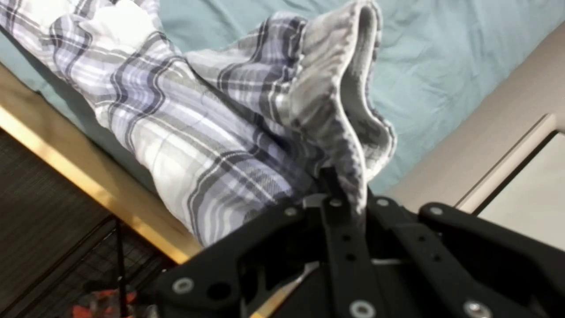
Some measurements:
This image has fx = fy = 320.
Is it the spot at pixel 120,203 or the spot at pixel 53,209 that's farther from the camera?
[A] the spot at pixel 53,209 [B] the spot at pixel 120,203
[A]
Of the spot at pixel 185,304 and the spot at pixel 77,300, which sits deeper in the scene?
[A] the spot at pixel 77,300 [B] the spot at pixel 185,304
[A]
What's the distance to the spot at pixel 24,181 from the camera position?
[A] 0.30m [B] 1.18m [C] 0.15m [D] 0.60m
[B]
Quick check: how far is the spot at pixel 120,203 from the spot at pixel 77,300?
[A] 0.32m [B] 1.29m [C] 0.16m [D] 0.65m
[B]
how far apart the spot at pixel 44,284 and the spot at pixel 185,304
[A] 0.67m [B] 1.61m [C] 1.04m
[B]
